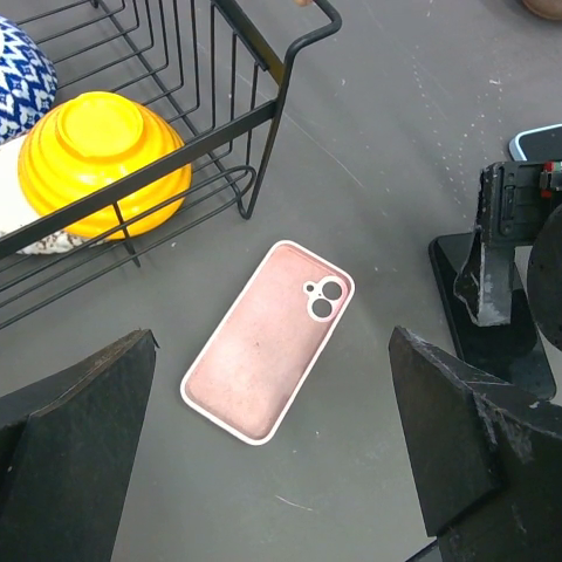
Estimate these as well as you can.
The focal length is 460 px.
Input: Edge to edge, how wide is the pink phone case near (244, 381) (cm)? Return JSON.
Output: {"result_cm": 7.7}
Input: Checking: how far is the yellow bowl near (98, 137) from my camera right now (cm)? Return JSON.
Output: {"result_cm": 30.5}
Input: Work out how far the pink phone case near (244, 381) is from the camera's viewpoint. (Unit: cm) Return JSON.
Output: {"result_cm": 34.0}
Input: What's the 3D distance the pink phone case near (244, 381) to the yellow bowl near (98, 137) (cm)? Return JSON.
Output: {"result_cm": 19.8}
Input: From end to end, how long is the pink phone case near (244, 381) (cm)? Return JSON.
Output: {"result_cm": 15.4}
